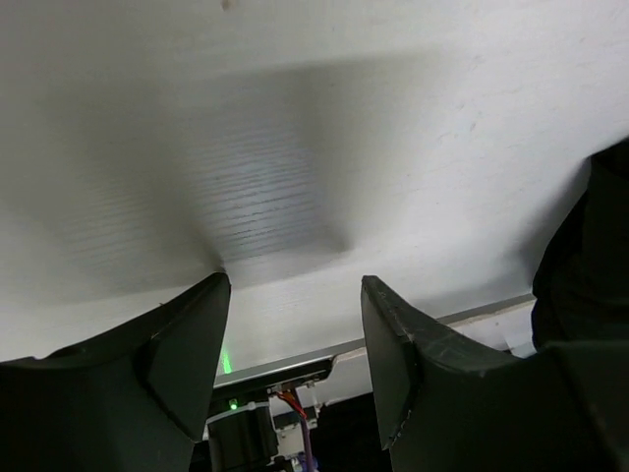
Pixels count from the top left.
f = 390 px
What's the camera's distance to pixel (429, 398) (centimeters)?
6.5
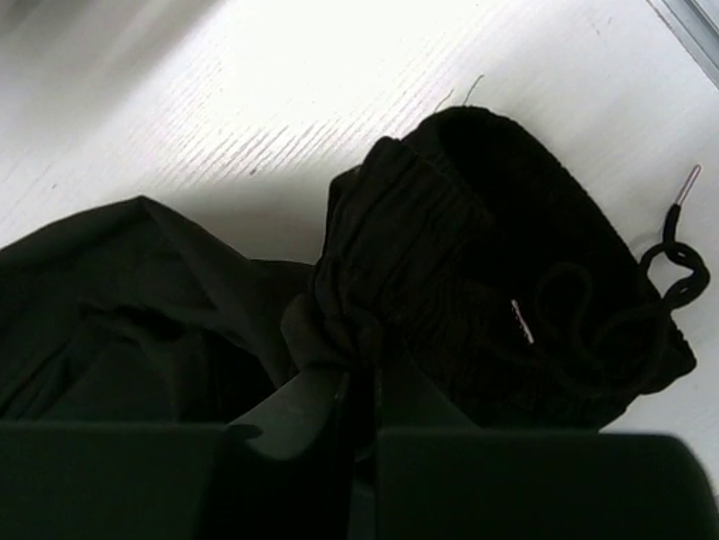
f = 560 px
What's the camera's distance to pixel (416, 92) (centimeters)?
26.2
